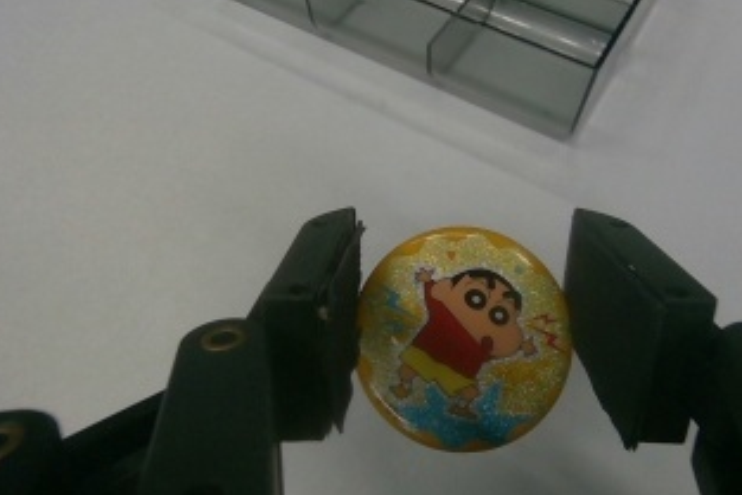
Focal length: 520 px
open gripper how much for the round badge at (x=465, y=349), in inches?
1.4
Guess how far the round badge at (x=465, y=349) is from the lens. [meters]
0.085
